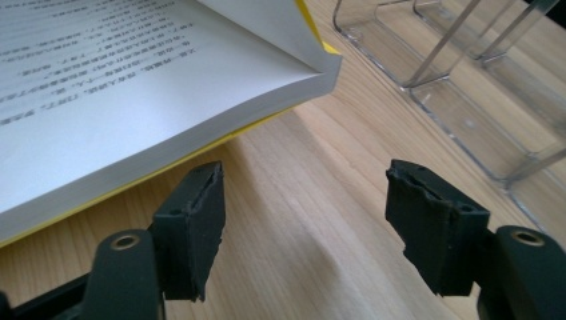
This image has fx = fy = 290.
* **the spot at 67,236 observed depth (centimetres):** 11
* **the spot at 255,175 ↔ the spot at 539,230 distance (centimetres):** 16
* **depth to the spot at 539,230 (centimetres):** 16
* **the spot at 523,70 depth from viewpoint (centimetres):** 25
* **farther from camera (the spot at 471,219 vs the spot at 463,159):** spot at 463,159
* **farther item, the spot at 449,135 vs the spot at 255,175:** spot at 449,135
